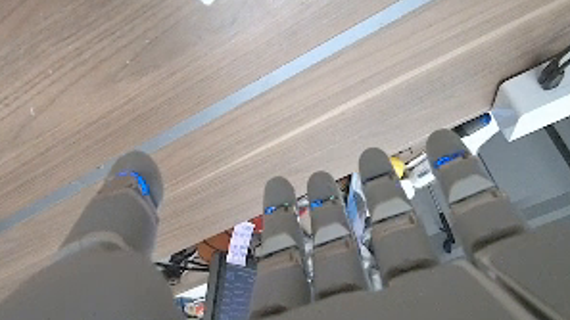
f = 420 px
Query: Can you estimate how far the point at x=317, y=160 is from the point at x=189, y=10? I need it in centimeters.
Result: 28.9 cm.
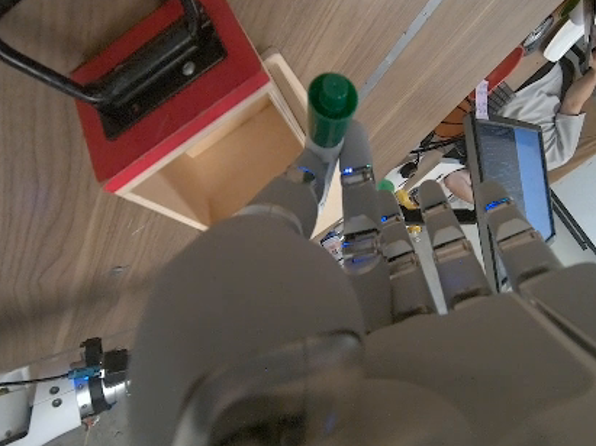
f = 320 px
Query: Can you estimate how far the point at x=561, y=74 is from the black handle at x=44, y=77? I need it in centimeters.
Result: 166.4 cm.
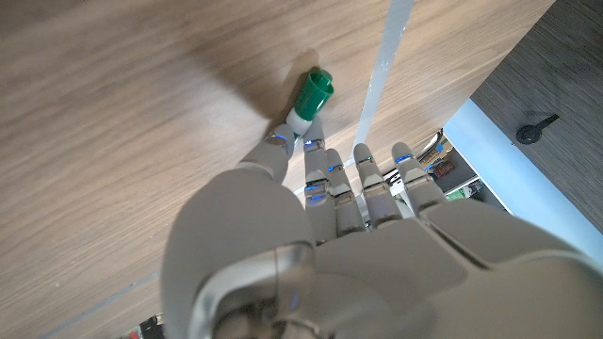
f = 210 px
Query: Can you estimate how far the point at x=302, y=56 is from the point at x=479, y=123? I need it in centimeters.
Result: 155.4 cm.
